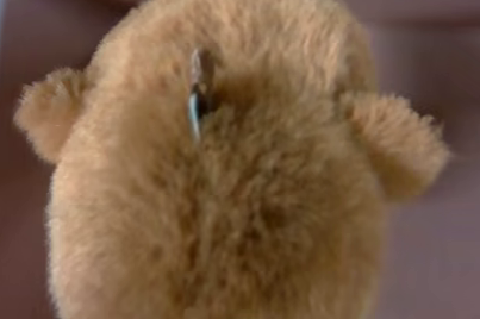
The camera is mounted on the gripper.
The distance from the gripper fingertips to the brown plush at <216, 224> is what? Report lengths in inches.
1.1 in

